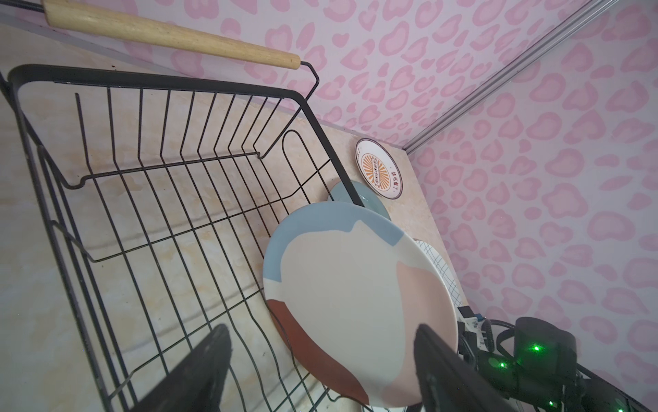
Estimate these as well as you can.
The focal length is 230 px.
is the camera less than 23 cm away from pixel (x=281, y=302) -> no
Could you estimate how far pixel (x=397, y=182) is from the camera in centimeters? -> around 73.4 cm
Distance between pixel (x=397, y=182) and pixel (x=260, y=230) please
Use centimeters. -> around 49.3 cm
I'm trying to figure out if pixel (x=60, y=359) or pixel (x=412, y=218) is closer to the camera. Which? -> pixel (x=60, y=359)
Estimate depth: pixel (x=173, y=179). Use centimeters. -> around 35.3 cm
Tell me if pixel (x=260, y=230) is nearer to the camera than 20 cm. -> no
Tell me if pixel (x=217, y=187) is beyond 20 cm from the camera. -> yes
Distance between pixel (x=173, y=179) and pixel (x=60, y=359) please
Use centimeters. -> around 22.3 cm
